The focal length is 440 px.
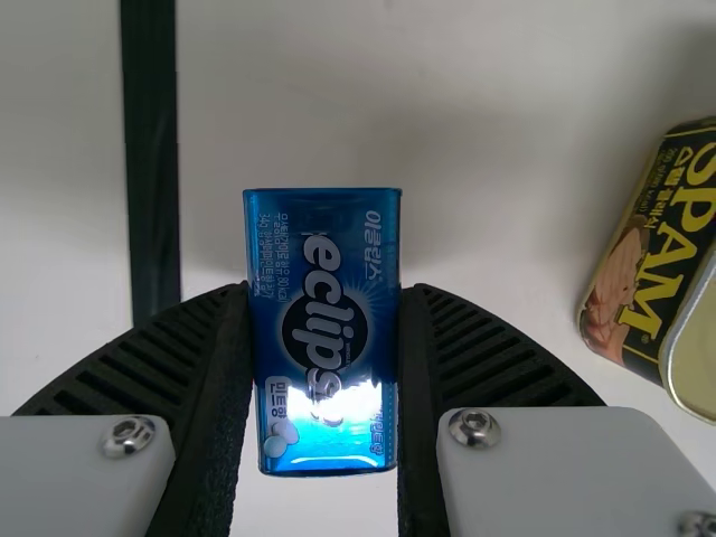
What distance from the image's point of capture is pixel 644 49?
0.152m

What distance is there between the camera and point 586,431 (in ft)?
0.205

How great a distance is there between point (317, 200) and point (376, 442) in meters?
0.061

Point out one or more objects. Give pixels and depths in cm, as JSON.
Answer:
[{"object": "blue box", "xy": [326, 324], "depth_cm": 10.5}, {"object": "yellow-black tin", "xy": [671, 247], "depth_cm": 13.5}]

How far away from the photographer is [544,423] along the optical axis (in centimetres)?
6.4

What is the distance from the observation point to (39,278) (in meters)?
0.150

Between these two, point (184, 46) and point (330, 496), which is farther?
point (330, 496)

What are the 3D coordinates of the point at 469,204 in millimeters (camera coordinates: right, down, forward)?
(39, -23, 157)

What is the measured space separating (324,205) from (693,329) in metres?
0.108

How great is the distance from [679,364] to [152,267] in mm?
167

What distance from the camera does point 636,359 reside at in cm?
13.5

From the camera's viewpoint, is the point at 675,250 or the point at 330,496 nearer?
the point at 675,250

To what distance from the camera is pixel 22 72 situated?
5.53 inches

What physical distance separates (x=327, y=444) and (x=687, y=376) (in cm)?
10.3

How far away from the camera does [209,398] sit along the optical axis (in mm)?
76

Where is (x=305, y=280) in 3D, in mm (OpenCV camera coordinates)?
(-12, 3, 103)

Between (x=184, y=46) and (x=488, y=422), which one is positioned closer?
(x=488, y=422)

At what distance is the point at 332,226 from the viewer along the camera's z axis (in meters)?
0.101
